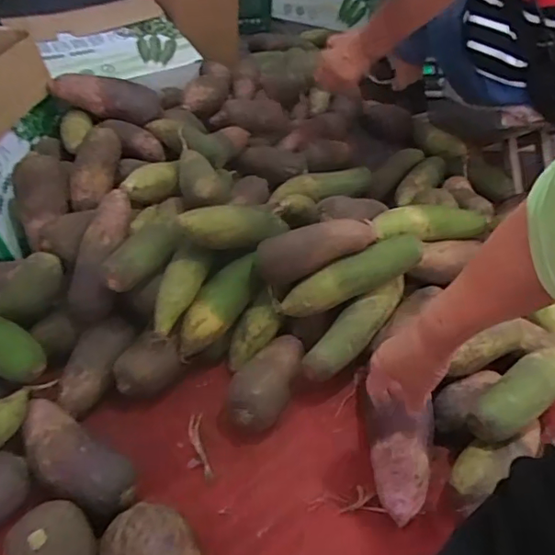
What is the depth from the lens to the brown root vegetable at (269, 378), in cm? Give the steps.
Edges: (289, 335), (241, 430)
Real span parallel to the image plane ≈ 14.0 cm
Span in pixels = √((289 - 241)² + (430 - 335)²) = 106 px
Focal length ≈ 530 px
Distance = focal length · real span / span in pixels = 530 · 14.0 / 106 = 70.0 cm
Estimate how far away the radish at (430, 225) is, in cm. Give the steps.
Edges: (371, 222), (489, 222)
Real span parallel to the image plane ≈ 17.1 cm
Span in pixels = 489 - 371 = 118 px
Distance = focal length · real span / span in pixels = 530 · 17.1 / 118 = 76.8 cm
